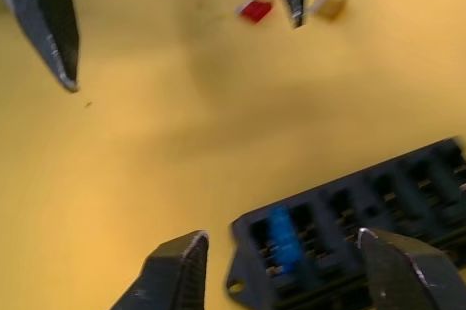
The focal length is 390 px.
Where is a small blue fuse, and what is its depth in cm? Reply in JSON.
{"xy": [288, 254], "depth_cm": 12.7}
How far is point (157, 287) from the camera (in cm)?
6.8
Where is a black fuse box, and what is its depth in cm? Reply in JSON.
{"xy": [426, 194], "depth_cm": 14.2}
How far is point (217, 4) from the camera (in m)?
0.230
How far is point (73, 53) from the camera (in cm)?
12.9
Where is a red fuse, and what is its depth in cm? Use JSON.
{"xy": [253, 10], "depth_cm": 22.3}
